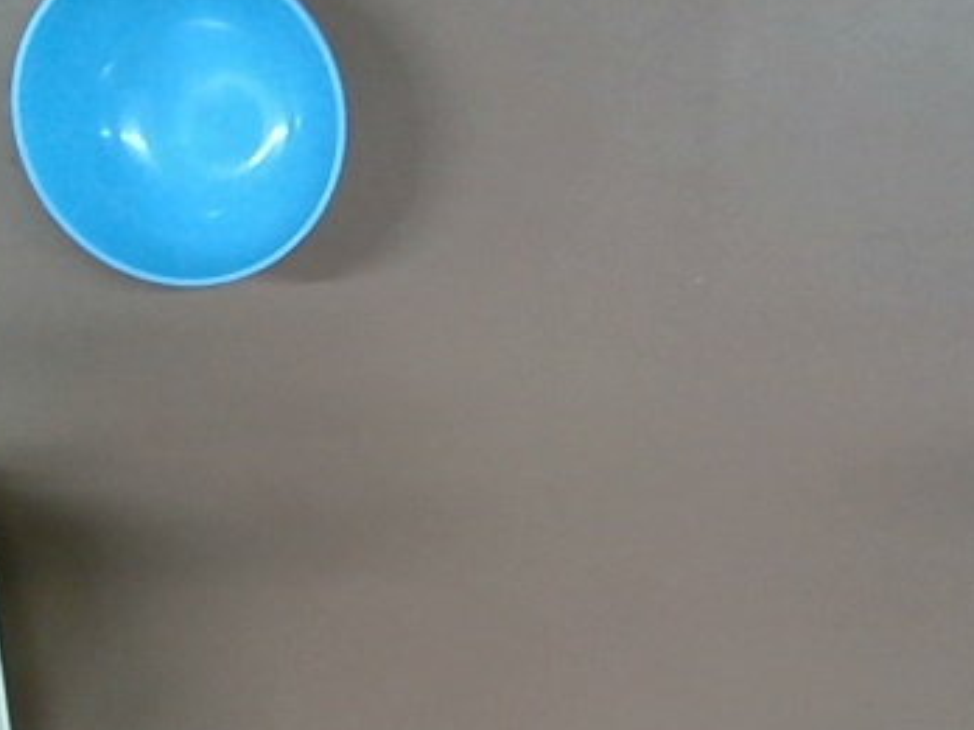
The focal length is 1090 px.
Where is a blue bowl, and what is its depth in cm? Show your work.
Pixel: (177, 88)
Edges: (12, 111), (345, 111)
Apparent span = 345 − 12 = 333 px
True span ≈ 13.6 cm
Distance from the camera = focal length × true span / apparent span = 1090 × 13.6 / 333 = 44.5 cm
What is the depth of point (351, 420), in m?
0.534
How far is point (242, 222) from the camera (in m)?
0.485
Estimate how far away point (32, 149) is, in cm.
44.3
